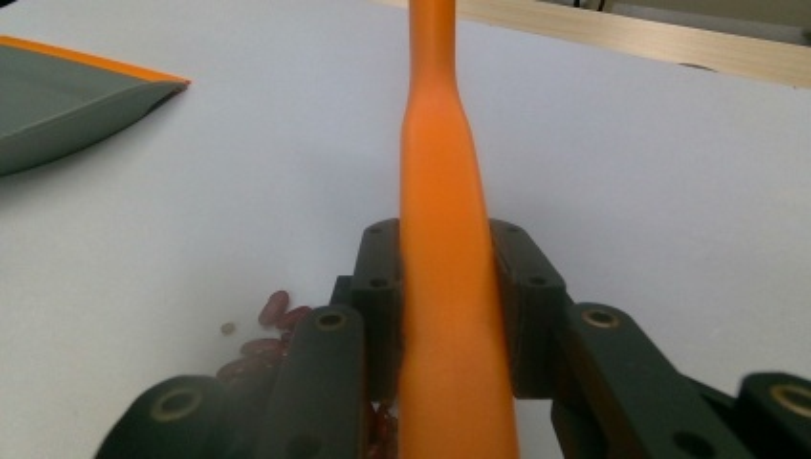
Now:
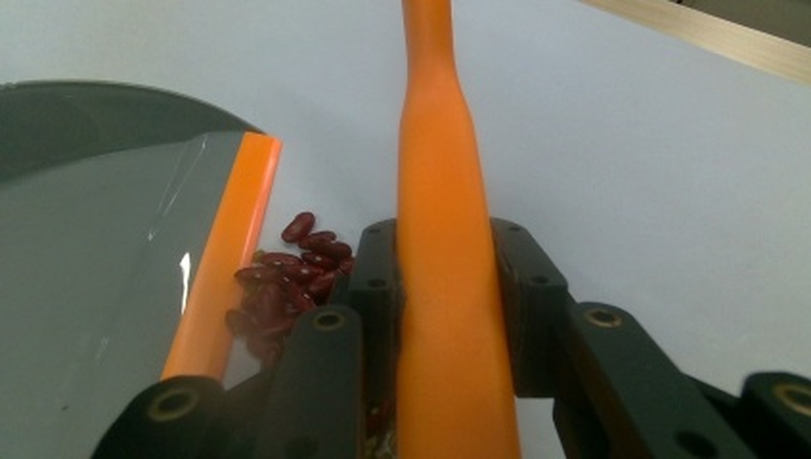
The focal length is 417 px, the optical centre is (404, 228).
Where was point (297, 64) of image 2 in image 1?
[247, 138]
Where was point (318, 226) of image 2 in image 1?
[293, 304]
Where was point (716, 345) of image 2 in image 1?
[692, 344]
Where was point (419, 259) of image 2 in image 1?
moved
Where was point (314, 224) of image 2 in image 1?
[289, 303]
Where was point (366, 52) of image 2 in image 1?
[312, 114]
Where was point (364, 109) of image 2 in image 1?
[319, 173]
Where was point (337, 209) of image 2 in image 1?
[309, 280]
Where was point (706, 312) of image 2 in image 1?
[678, 313]
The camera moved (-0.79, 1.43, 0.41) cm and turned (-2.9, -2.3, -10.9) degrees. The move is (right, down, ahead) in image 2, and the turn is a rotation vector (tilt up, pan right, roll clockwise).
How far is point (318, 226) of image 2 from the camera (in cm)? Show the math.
In image 1: (293, 304)
Lens distortion: small
Without the rotation = (293, 304) rotated by (2.9, 2.3, 10.9) degrees = (301, 261)
Disparity in y = 261 - 226 = 35 px
Pixels from centre = 261 - 228 = 33 px
Depth = (focal length · move down - pixels from centre · move ahead) / disparity = (417 · 1.43 - 33 · 0.41) / 35 = (596.31 - 13.53) / 35 = 582.78 / 35 = 16.7 cm
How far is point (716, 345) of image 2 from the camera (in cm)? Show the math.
In image 1: (692, 344)
Lens distortion: small
Without the rotation = (692, 344) rotated by (2.9, 2.3, 10.9) degrees = (687, 379)
Disparity in y = 379 - 345 = 34 px
Pixels from centre = 379 - 228 = 151 px
Depth = (focal length · move down - pixels from centre · move ahead) / disparity = (417 · 1.43 - 151 · 0.41) / 34 = (596.31 - 61.91) / 34 = 534.4 / 34 = 15.7 cm
